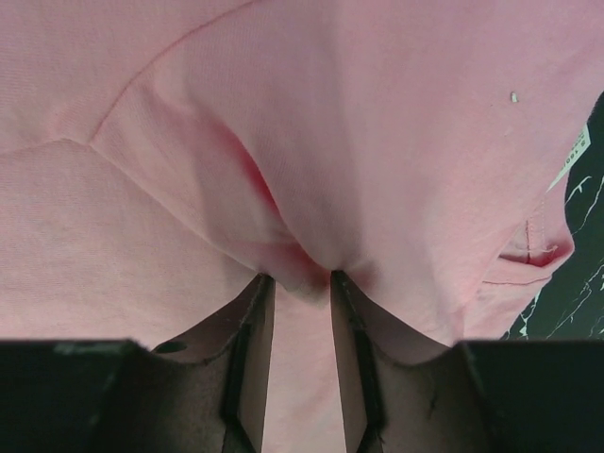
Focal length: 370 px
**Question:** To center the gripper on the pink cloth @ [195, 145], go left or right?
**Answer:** left

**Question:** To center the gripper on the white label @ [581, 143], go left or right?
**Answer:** right

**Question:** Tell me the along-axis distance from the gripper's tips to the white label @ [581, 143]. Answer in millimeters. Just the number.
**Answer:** 60

